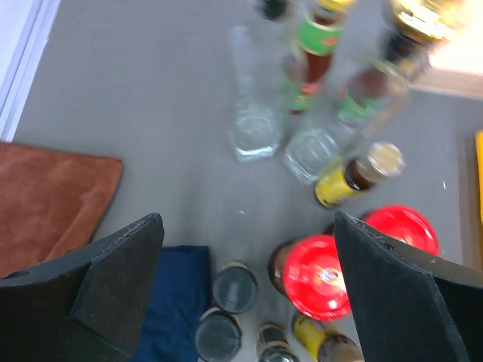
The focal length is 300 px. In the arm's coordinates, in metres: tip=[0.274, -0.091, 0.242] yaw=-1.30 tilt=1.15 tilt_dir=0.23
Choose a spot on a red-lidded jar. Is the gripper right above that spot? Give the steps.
Red-lidded jar: pixel (312, 278)
Going straight down, the gripper lands at: (236, 246)
Error right in the picture: about 0.057 m
Error up in the picture: about -0.034 m
Picture right, in the arm's axes = (cos(yaw), sin(yaw)) = (cos(-1.30), sin(-1.30)) = (0.267, -0.964)
Picture up, in the arm's axes = (-sin(yaw), cos(yaw)) = (0.964, 0.267)
Move = error right * picture right + error up * picture up = 0.057 * (0.267, -0.964) + (-0.034) * (0.964, 0.267) = (-0.018, -0.064) m
Goal = tip + move = (0.274, -0.091) + (-0.018, -0.064) = (0.256, -0.155) m
Distance to move = sqrt((-0.018)^2 + (-0.064)^2) = 0.066 m
Lined up (within 0.02 m)? 0.066 >= 0.02, so no
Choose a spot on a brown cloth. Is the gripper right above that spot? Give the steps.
Brown cloth: pixel (56, 192)
Going straight down, the gripper lands at: (236, 246)
Error right in the picture: about -0.223 m
Error up in the picture: about 0.063 m
Picture right, in the arm's axes = (cos(yaw), sin(yaw)) = (cos(-1.30), sin(-1.30)) = (0.267, -0.964)
Picture up, in the arm's axes = (-sin(yaw), cos(yaw)) = (0.964, 0.267)
Move = error right * picture right + error up * picture up = -0.223 * (0.267, -0.964) + 0.063 * (0.964, 0.267) = (0.001, 0.232) m
Goal = tip + move = (0.274, -0.091) + (0.001, 0.232) = (0.275, 0.141) m
Distance to move = sqrt(0.001^2 + 0.232^2) = 0.232 m
Lined up (within 0.02 m)? 0.232 >= 0.02, so no
